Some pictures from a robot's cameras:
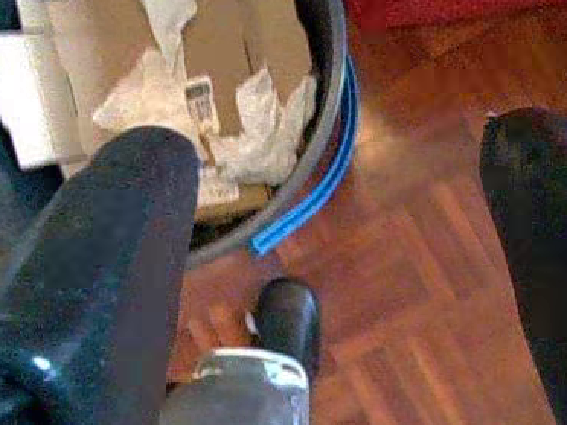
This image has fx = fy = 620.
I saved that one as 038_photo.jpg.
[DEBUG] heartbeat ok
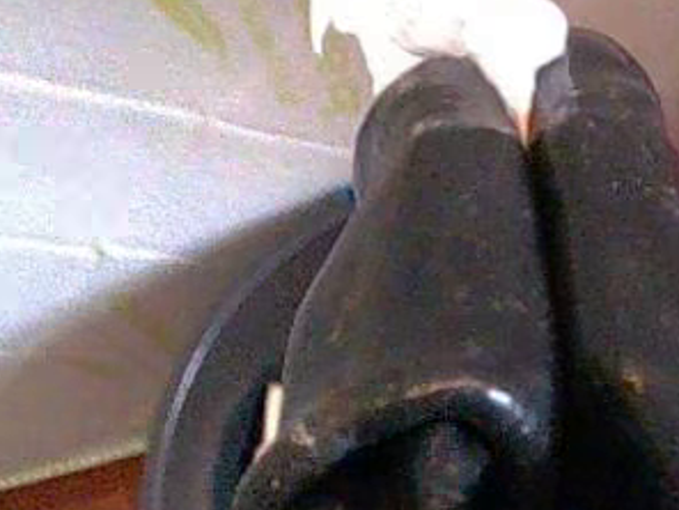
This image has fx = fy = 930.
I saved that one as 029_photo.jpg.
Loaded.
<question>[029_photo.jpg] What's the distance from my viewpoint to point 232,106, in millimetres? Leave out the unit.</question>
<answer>371</answer>
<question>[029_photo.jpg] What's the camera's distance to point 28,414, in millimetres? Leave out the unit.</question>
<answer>601</answer>
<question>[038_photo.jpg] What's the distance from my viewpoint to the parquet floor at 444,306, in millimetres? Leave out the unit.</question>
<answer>610</answer>
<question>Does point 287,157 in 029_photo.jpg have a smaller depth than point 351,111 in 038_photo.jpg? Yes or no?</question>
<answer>Yes</answer>
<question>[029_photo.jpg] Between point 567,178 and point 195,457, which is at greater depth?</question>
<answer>point 195,457</answer>
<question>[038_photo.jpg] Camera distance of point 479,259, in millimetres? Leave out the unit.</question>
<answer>610</answer>
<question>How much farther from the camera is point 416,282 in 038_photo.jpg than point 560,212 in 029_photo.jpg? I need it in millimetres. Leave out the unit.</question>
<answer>554</answer>
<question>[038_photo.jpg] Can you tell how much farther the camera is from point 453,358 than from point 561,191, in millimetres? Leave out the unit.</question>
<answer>536</answer>
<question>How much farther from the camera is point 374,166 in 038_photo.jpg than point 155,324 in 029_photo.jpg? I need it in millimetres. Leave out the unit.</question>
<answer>99</answer>
